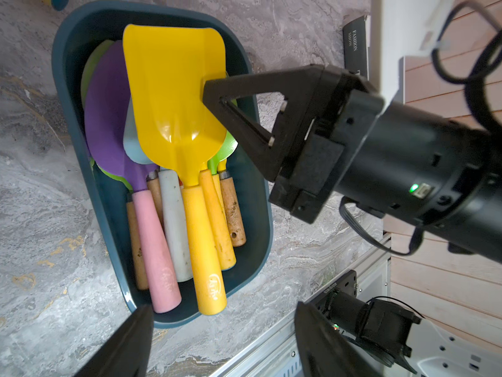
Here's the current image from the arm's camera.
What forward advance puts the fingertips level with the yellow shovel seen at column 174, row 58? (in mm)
97 millimeters from the fingertips.
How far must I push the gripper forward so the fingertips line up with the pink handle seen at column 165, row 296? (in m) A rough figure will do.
Looks like 0.06 meters.
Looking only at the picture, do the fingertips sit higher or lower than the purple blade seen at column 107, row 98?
In the picture, the fingertips appear lower than the purple blade seen at column 107, row 98.
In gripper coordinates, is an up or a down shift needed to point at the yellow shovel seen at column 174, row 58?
Move the gripper up.
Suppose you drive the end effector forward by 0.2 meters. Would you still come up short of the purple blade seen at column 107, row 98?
no
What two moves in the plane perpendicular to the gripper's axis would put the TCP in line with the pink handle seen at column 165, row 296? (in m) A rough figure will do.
To line the gripper up with the pink handle seen at column 165, row 296 in its own frame, it should move 0.05 meters left and 0.07 meters down.
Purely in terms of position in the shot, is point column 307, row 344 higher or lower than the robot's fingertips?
In the shot, point column 307, row 344 appears lower than the robot's fingertips.
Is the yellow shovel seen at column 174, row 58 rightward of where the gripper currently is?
no
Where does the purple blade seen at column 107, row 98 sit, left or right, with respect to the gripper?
Easy: left.
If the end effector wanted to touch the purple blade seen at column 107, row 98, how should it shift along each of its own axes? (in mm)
Go 91 millimeters left, 75 millimeters up and 116 millimeters forward.
